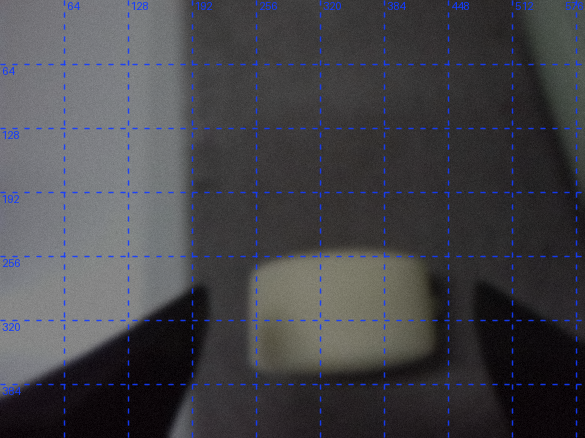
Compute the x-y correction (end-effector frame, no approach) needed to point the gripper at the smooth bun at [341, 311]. 0.1 centimeters to the left; 1.5 centimeters down
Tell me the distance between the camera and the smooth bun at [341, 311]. 14.2 centimeters
